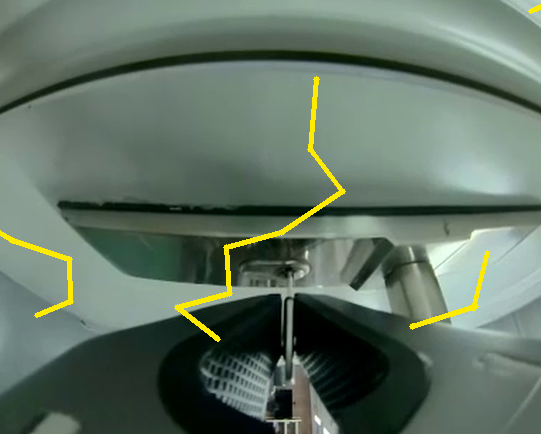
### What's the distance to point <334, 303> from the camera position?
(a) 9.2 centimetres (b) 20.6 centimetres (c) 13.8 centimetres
a

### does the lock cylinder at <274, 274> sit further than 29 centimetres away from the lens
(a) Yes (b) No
b

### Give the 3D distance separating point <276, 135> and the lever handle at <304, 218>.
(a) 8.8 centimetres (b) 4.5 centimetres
b

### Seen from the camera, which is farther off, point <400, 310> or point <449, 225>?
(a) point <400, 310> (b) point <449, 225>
a

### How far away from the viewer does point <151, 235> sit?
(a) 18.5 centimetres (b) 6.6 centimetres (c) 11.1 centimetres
c

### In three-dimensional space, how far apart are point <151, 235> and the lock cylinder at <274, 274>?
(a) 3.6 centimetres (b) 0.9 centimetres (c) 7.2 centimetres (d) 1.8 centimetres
c

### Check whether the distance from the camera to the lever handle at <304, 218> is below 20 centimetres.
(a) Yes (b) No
a

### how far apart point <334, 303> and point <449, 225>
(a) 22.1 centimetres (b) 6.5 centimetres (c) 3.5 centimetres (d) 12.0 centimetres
b

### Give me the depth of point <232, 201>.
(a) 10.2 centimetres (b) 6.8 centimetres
a

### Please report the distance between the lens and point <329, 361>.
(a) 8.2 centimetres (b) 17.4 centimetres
a

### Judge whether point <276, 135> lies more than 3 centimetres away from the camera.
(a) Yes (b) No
a

